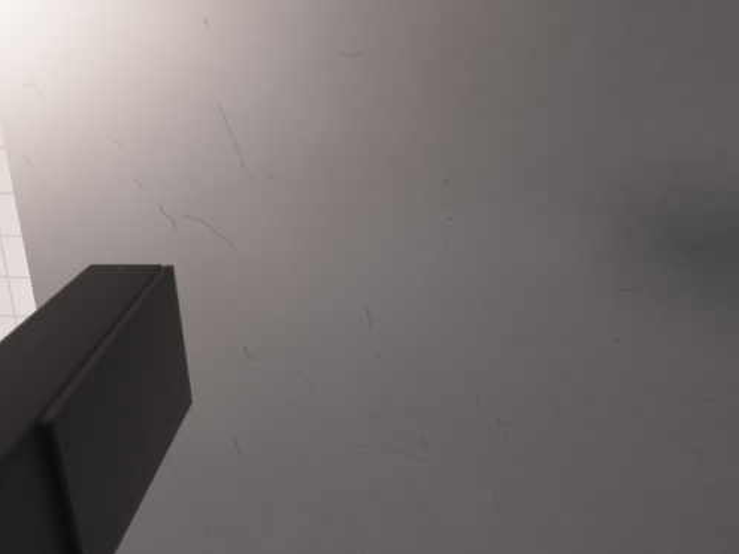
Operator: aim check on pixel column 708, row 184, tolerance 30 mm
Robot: Nope.
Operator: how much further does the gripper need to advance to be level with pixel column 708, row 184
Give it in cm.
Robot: Estimated 6.7 cm.
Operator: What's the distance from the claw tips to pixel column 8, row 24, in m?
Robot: Something like 0.121 m.
